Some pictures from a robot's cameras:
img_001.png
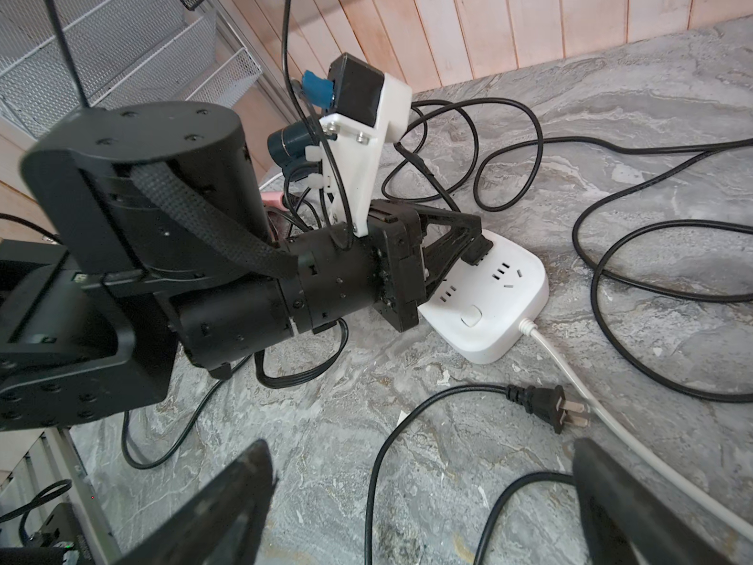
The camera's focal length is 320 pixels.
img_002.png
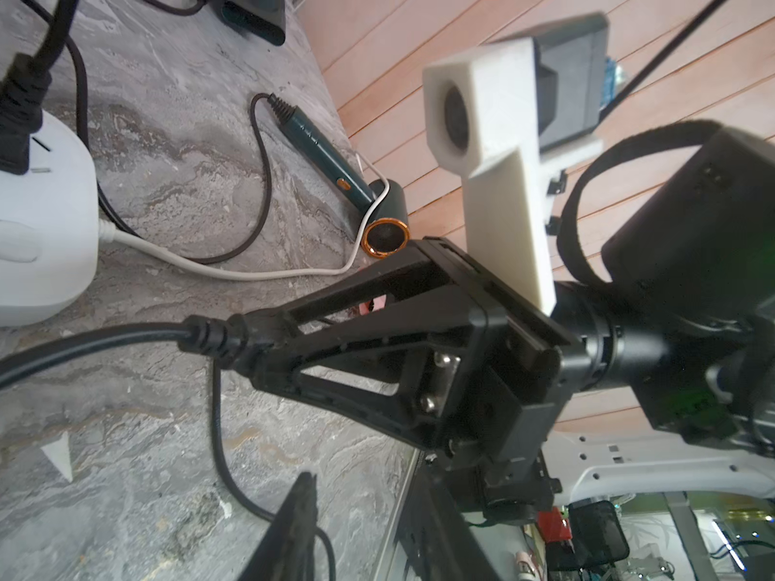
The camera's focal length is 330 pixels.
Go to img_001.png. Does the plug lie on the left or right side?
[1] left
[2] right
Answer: 2
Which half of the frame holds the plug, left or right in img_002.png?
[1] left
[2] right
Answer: 1
